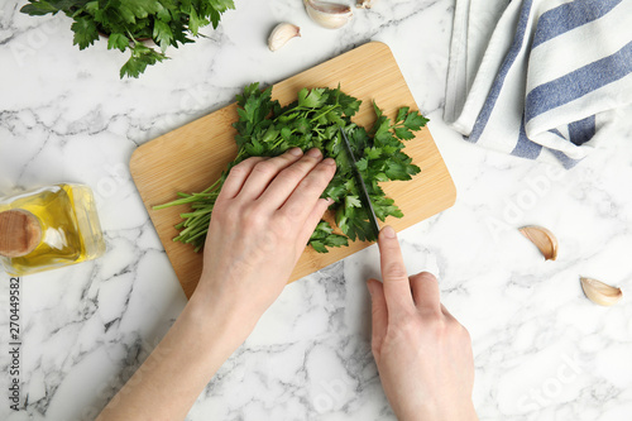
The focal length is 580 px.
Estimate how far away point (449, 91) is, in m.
0.56
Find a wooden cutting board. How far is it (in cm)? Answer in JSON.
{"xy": [219, 148], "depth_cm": 54.0}
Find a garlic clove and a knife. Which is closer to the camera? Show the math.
Garlic clove: pixel (601, 292), depth ≈ 57.2 cm
Knife: pixel (362, 186), depth ≈ 51.7 cm
Depths: 51.7 < 57.2
Answer: knife
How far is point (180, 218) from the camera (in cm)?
53.9
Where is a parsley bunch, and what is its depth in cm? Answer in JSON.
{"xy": [324, 137], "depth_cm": 51.3}
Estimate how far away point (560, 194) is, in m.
0.58
